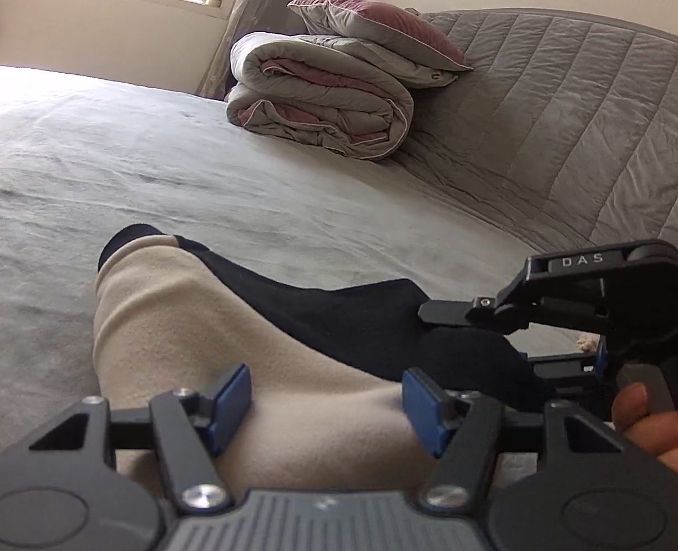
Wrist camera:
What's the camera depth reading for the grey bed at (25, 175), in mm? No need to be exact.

roughly 332mm

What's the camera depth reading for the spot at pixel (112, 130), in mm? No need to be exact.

roughly 594mm

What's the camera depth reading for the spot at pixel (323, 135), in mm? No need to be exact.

roughly 1062mm

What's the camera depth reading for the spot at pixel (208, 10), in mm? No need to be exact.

roughly 2005mm

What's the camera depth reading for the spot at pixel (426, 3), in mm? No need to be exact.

roughly 1477mm

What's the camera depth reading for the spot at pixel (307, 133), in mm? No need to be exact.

roughly 1041mm

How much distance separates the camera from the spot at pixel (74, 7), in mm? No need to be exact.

roughly 1636mm

